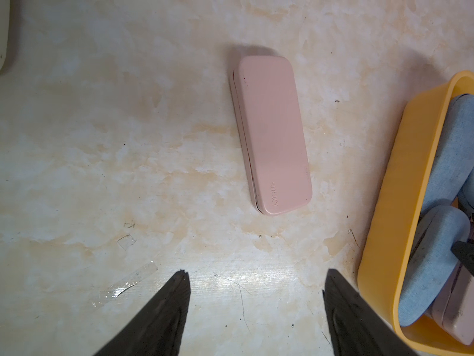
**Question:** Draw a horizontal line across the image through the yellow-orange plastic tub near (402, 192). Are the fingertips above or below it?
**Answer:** below

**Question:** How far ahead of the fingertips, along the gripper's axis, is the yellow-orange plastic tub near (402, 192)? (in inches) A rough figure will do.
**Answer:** 6 in

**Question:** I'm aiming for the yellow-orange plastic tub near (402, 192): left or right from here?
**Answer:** right

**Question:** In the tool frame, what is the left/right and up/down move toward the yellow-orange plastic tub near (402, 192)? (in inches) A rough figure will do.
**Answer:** 8 in to the right and 2 in down

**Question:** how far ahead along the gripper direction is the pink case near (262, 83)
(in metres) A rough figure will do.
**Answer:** 0.16 m

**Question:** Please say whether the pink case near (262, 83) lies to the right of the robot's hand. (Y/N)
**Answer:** Y

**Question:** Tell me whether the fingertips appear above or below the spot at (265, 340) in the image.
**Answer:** above

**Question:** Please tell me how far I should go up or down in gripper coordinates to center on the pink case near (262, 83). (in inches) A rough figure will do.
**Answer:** 3 in up

